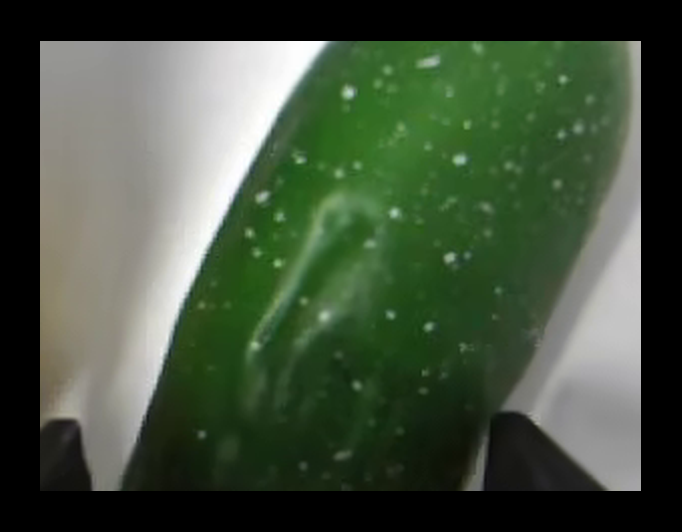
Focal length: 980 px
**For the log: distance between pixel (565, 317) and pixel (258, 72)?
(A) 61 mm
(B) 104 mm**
A

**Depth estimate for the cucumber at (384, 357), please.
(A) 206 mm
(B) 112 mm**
B

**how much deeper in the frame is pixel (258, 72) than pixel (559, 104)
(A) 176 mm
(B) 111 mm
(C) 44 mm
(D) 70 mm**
C

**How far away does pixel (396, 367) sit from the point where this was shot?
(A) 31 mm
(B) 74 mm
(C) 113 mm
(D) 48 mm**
C

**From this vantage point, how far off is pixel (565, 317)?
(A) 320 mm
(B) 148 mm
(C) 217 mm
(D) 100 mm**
B

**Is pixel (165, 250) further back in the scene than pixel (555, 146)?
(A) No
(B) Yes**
B

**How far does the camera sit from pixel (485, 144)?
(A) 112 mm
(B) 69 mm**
A

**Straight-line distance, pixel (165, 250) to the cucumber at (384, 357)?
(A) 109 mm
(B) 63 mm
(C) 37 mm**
B

